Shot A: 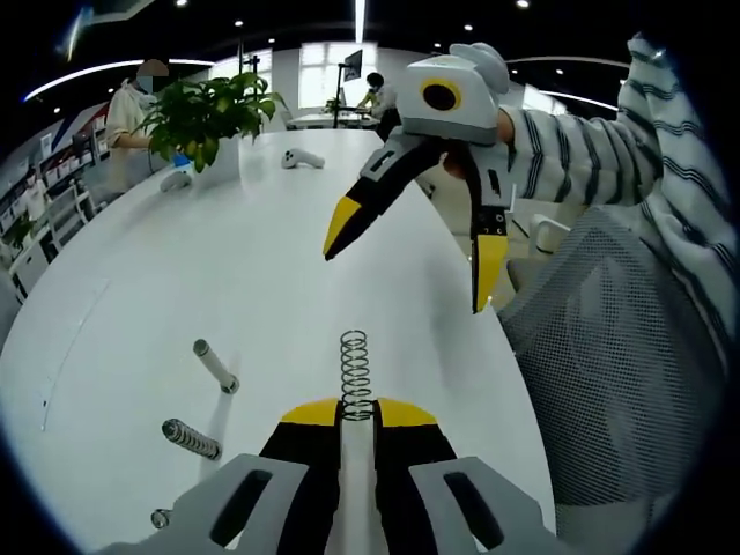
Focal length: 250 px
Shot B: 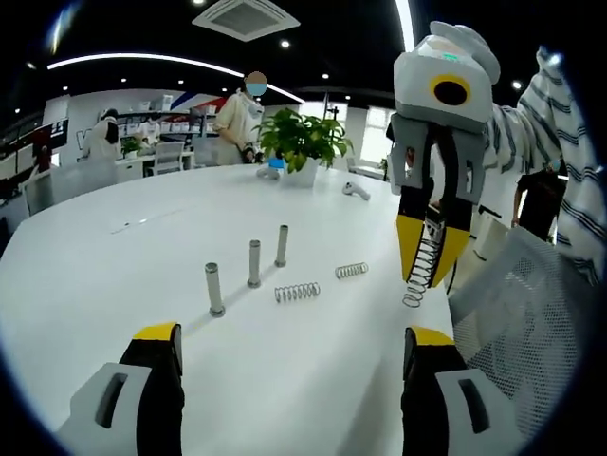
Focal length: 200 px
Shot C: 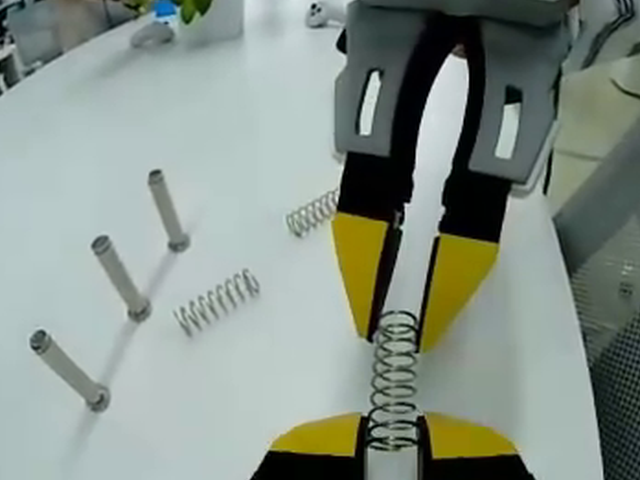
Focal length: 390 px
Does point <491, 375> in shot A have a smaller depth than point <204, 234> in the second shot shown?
Yes

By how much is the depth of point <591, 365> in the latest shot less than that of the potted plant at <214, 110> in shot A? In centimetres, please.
16.3 centimeters

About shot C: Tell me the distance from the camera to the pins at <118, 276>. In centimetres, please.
19.5 centimeters

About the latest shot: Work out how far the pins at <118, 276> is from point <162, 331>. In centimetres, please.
4.1 centimeters

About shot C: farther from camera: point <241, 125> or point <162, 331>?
Point <241, 125>

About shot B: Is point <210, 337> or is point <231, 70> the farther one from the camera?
Point <231, 70>

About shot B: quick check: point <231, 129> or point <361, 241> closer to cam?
Point <361, 241>

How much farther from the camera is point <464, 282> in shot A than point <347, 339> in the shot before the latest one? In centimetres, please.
10.6 centimeters

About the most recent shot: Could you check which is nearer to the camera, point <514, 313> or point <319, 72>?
Point <514, 313>

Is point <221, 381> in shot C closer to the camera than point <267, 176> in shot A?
Yes

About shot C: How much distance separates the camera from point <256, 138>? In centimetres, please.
36.5 centimeters

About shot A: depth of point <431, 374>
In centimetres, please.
19.1 centimeters

